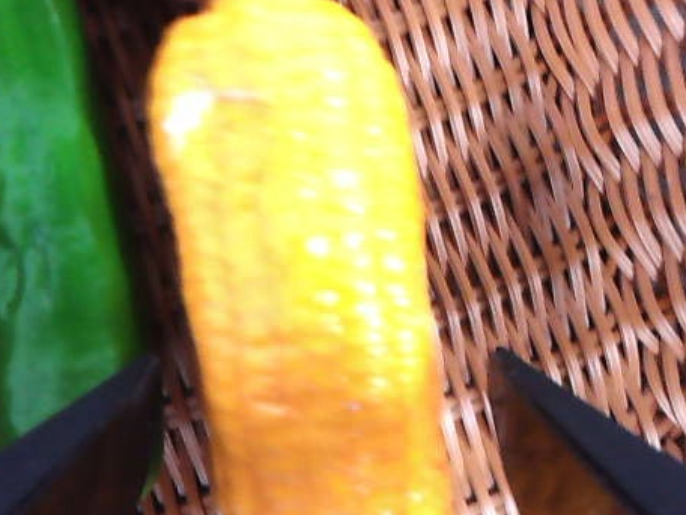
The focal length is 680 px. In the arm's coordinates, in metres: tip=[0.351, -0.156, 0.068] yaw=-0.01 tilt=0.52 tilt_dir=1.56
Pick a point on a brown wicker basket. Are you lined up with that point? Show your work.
Brown wicker basket: pixel (581, 9)
Spot straight below the gripper: (332, 369)
Gap right in the picture: about 0.057 m
Gap up in the picture: about 0.080 m
Picture right, in the arm's axes = (cos(yaw), sin(yaw)) = (cos(-0.01), sin(-0.01)) = (1.000, -0.010)
Picture up, in the arm's axes = (-sin(yaw), cos(yaw)) = (0.010, 1.000)
Move = gap right * picture right + gap up * picture up = 0.057 * (1.000, -0.010) + 0.080 * (0.010, 1.000) = (0.058, 0.079) m
New position = tip + move = (0.351, -0.156) + (0.058, 0.079) = (0.409, -0.077) m
Distance to move = sqrt(0.058^2 + 0.079^2) = 0.098 m
Lined up (within 0.02 m)? 0.098 >= 0.02, so no
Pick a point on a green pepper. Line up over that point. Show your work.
Green pepper: pixel (63, 324)
Spot straight below the gripper: (332, 369)
Gap right in the picture: about -0.051 m
Gap up in the picture: about 0.008 m
Picture right, in the arm's axes = (cos(yaw), sin(yaw)) = (cos(-0.01), sin(-0.01)) = (1.000, -0.010)
Picture up, in the arm's axes = (-sin(yaw), cos(yaw)) = (0.010, 1.000)
Move = gap right * picture right + gap up * picture up = -0.051 * (1.000, -0.010) + 0.008 * (0.010, 1.000) = (-0.051, 0.009) m
New position = tip + move = (0.351, -0.156) + (-0.051, 0.009) = (0.300, -0.147) m
Distance to move = sqrt((-0.051)^2 + 0.009^2) = 0.052 m
Lined up before moving (within 0.02 m)? 0.052 >= 0.02, so no
